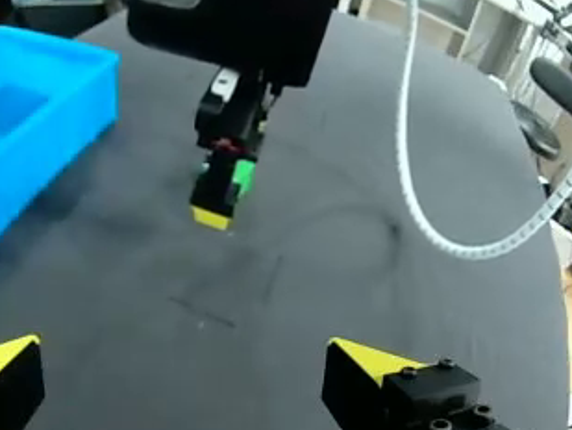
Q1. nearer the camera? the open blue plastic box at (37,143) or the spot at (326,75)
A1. That would be the open blue plastic box at (37,143).

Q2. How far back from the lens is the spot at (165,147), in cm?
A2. Depth: 33.6 centimeters.

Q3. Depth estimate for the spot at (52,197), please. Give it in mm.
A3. I'd say 267 millimeters.

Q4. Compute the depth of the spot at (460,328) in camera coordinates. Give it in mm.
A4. Its depth is about 296 millimeters.

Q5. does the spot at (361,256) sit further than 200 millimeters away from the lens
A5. yes

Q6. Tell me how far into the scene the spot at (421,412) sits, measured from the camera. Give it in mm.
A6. Somewhere near 72 millimeters.

